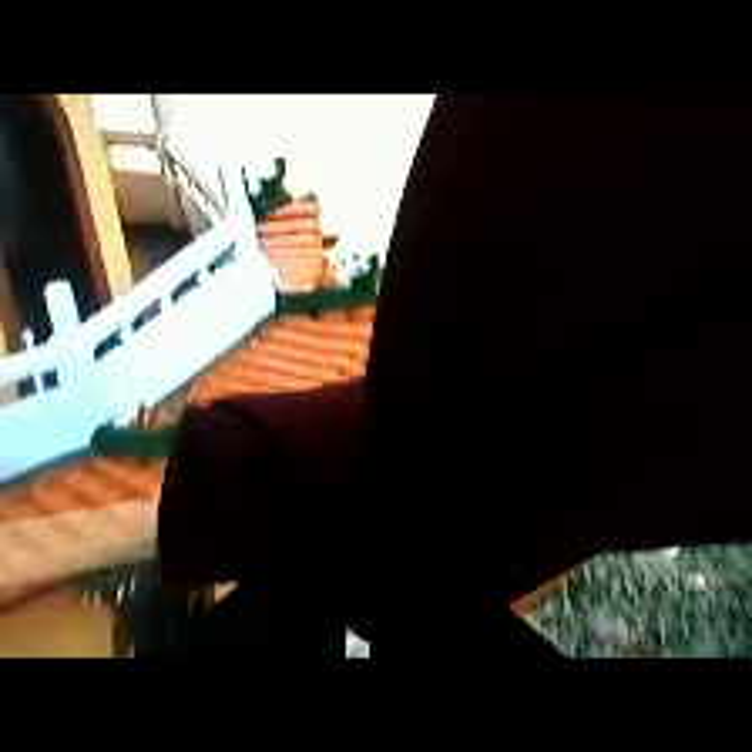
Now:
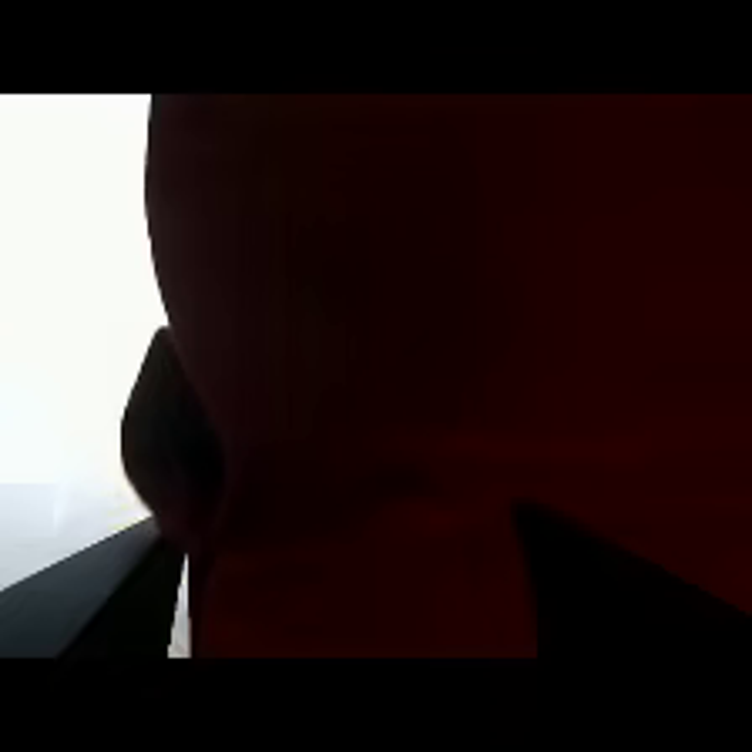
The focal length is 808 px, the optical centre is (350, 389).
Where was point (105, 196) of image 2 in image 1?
out of view
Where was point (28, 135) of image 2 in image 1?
out of view
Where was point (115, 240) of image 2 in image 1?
out of view
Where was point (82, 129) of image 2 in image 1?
out of view
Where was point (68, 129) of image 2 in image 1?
out of view
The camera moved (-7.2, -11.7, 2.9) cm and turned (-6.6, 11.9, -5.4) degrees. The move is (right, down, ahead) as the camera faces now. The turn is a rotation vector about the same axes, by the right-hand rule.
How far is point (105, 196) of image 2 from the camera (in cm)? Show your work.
Same point in image 1: out of view, so can't triangulate
Depth ≈ 16.9 cm
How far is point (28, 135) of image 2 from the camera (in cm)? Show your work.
Same point in image 1: out of view, so can't triangulate
Depth ≈ 16.2 cm
